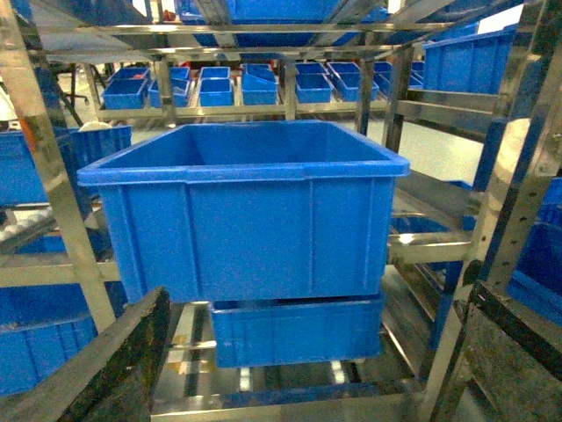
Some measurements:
The blue crate at (x=250, y=207): how far in front of the fingers, along the direction the hand points? Round it.
Answer: 10 inches
what sideways move puts the gripper in line with the blue crate at (x=250, y=207)? Round it.
Answer: Left: 2 inches
